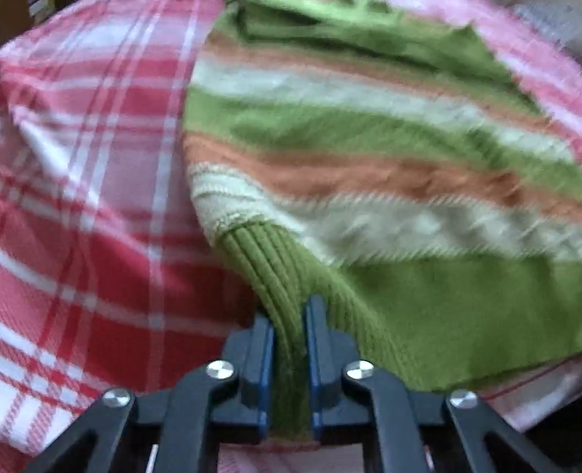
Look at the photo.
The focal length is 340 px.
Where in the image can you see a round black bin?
not visible
Work out how far the surface at [548, 106] is from the camera's viewpoint. Report lengths in millimetres. Leave out the unit.
373
Distance from camera to the surface at [465, 21] minus distance to the surface at [430, 104]: what is it in millimetres? Leave out the unit.
314
